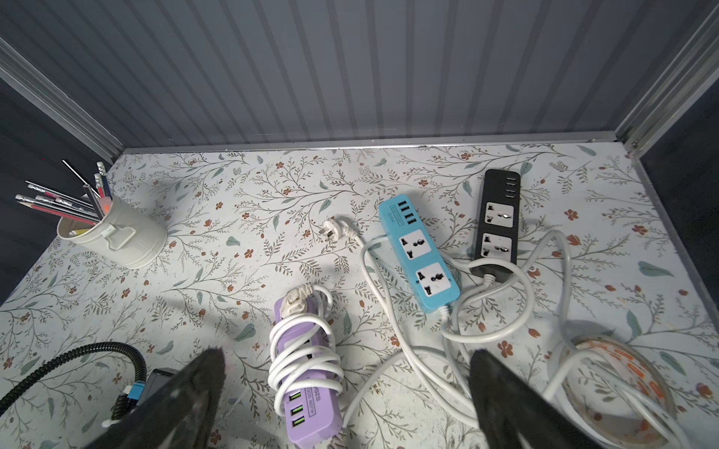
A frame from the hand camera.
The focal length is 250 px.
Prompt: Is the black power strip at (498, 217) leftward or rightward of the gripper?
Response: Pretty sure it's right.

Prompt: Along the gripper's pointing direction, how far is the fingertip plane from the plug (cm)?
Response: Approximately 18 centimetres.

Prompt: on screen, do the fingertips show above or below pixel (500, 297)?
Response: The fingertips appear below pixel (500, 297) in the photo.

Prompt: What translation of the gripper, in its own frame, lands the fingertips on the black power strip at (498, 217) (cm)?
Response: Go 21 centimetres right, 7 centimetres down and 26 centimetres forward.

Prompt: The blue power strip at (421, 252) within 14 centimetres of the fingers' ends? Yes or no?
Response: No

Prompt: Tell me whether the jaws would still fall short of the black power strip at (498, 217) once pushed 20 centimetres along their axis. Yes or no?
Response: Yes

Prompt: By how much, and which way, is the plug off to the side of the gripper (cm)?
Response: Looks like 7 centimetres left.

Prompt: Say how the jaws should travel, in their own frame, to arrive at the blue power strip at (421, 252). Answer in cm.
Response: The hand-frame displacement from the fingertips to the blue power strip at (421, 252) is 10 centimetres right, 10 centimetres down and 23 centimetres forward.

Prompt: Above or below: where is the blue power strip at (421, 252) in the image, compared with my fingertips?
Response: The blue power strip at (421, 252) appears above the fingertips in the image.

